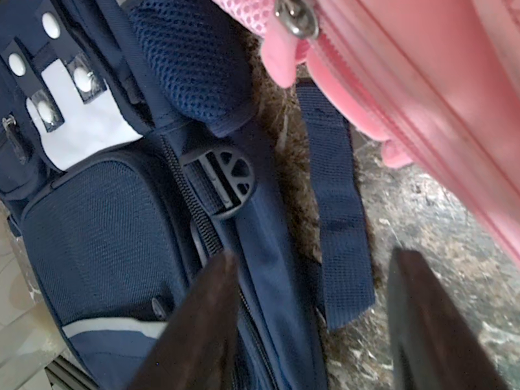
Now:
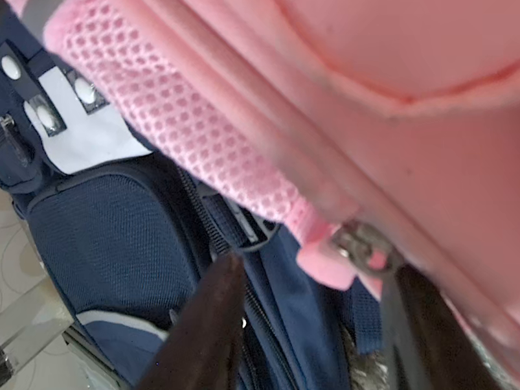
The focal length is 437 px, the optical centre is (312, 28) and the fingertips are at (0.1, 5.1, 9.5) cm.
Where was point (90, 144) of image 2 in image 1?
[86, 135]
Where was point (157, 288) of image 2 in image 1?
[142, 282]
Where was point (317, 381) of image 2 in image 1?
[290, 362]
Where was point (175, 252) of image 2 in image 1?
[160, 237]
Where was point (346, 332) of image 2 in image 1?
[320, 317]
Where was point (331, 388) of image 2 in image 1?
[305, 372]
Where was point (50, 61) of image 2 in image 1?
[52, 54]
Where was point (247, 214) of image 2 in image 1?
[222, 177]
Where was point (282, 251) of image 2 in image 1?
[254, 216]
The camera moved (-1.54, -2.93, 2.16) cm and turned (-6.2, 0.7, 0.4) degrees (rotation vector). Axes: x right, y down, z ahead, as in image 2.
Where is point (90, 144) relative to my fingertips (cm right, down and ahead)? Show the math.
In image 1: (86, 135)
Lens distortion: small
Corrected for the turn = (86, 135) rotated by (6.2, -0.7, -0.4) degrees = (84, 88)
Parallax in y = 88 - 144 = -56 px
Pixels from centre = 88 - 28 = 60 px
Depth = (focal length · move down - pixels from centre · move ahead) / parallax = (437 · (-2.93) - 60 · 2.16) / (-56) = (-1280.41 - 129.6) / (-56) = -1410.01 / (-56) = 25.2 cm
Right of the camera ≈ -12.8 cm
Down from the camera ≈ 6.2 cm
Offset = (right, down, depth) - fingertips = (-12.8, 6.2, 25.2) - (0.1, 5.1, 9.5) = (-12.9, 1.1, 15.7) cm
Is that point where the fingertips would close? no
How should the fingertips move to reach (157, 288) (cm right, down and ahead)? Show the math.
In image 1: (142, 282)
Lens distortion: small
Corrected for the turn = (142, 282) rotated by (6.2, -0.7, -0.4) degrees = (147, 224)
Parallax in y = 224 - 288 = -64 px
Pixels from centre = 224 - 28 = 196 px
Depth = (focal length · move down - pixels from centre · move ahead) / parallax = (437 · (-2.93) - 196 · 2.16) / (-64) = (-1280.41 - 423.36) / (-64) = -1703.77 / (-64) = 26.6 cm
Right of the camera ≈ -9.4 cm
Down from the camera ≈ 14.8 cm
Offset = (right, down, depth) - fingertips = (-9.4, 14.8, 26.6) - (0.1, 5.1, 9.5) = (-9.5, 9.7, 17.1) cm
Is that point where the fingertips would close? no
